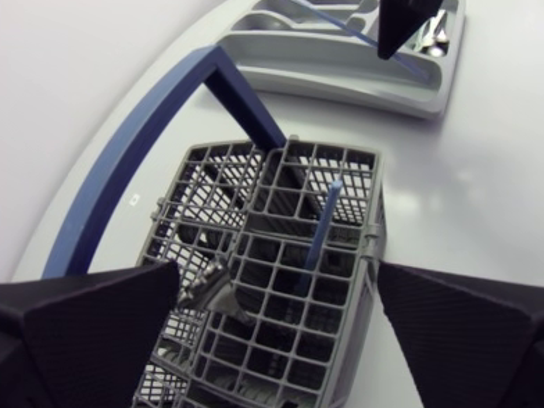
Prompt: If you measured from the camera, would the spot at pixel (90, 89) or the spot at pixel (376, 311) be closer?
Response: the spot at pixel (376, 311)

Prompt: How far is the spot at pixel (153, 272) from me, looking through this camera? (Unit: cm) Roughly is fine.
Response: 8 cm

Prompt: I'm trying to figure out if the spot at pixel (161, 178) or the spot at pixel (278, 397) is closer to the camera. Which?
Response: the spot at pixel (278, 397)

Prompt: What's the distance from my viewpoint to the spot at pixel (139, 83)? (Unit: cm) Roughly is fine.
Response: 61 cm

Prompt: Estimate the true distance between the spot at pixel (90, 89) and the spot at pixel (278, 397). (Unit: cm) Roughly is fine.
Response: 66 cm

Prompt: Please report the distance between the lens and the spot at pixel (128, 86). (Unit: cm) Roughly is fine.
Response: 63 cm

